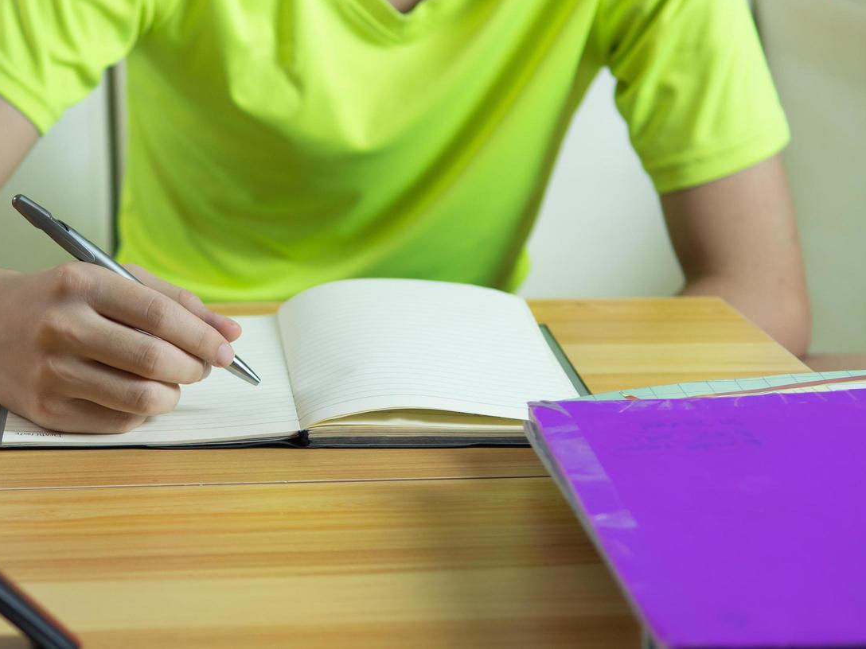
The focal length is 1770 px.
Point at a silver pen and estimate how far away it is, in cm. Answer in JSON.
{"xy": [97, 259], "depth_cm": 84.1}
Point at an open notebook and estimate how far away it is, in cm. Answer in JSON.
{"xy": [357, 375], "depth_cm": 81.1}
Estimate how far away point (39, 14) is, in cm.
106.7
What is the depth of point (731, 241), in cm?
108.6
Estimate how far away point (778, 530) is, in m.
0.67
